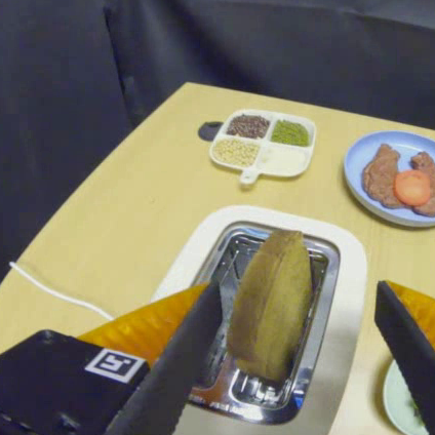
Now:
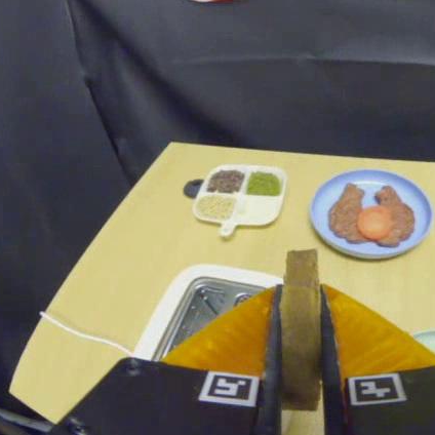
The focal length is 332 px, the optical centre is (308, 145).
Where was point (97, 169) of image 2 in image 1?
[99, 110]
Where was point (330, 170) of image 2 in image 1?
[364, 128]
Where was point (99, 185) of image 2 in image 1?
[98, 127]
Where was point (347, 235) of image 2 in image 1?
[382, 198]
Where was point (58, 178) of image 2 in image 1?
[56, 113]
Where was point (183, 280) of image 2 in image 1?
[212, 223]
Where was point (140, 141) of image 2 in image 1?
[150, 79]
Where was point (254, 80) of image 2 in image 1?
[290, 28]
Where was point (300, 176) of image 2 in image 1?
[331, 131]
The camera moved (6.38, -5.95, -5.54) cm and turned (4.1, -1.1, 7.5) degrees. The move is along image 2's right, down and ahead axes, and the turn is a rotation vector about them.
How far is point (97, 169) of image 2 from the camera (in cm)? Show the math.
Match in image 1: (99, 110)
Lens distortion: too large to triangulate
Estimated depth ≈ 78.1 cm
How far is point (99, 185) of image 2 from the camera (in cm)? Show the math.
Match in image 1: (98, 127)
Lens distortion: too large to triangulate
Estimated depth ≈ 78.6 cm
